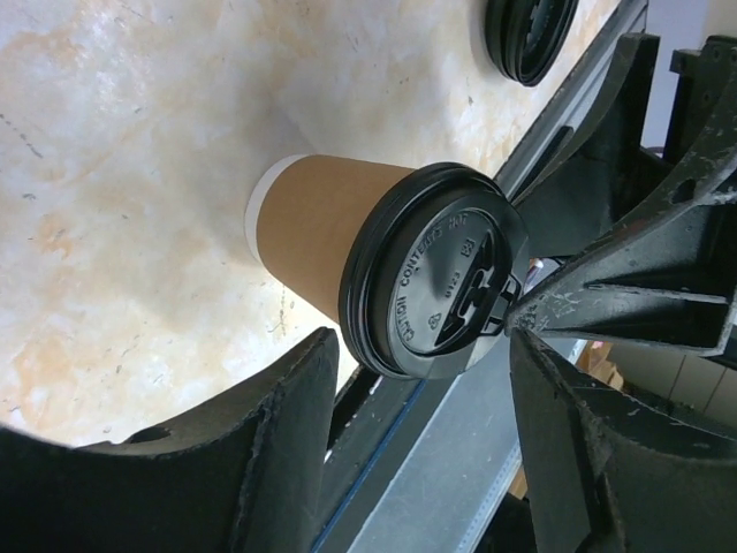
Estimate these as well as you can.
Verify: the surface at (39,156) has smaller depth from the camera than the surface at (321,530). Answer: yep
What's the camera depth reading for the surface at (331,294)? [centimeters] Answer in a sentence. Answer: The camera sees the surface at (331,294) at a depth of 18.9 cm.
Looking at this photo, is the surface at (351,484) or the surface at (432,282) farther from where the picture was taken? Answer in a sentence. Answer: As for the surface at (351,484) and the surface at (432,282), the farther away is the surface at (351,484).
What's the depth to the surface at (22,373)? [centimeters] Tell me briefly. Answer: The surface at (22,373) sits 18.9 cm from the camera.
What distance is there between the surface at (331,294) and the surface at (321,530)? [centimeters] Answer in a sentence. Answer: The estimated distance from the surface at (321,530) to the surface at (331,294) is 28.2 cm.
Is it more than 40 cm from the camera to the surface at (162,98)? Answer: nope
